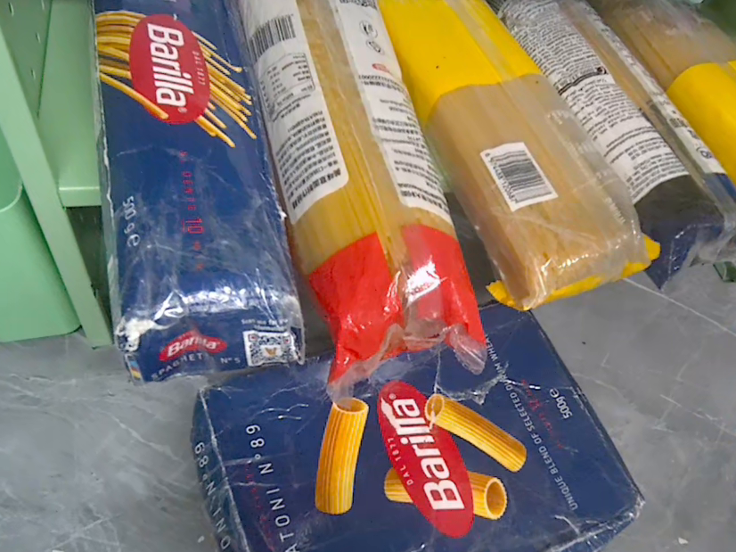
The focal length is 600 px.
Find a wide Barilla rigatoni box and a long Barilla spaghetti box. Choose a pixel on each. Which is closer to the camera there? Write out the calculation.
Wide Barilla rigatoni box: at (406, 501), depth ≈ 29.2 cm
Long Barilla spaghetti box: at (184, 158), depth ≈ 23.8 cm
Comparison: 23.8 < 29.2
Answer: long Barilla spaghetti box
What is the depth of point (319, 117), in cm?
27.9
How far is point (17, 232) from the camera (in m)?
0.296
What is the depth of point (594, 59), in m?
0.357
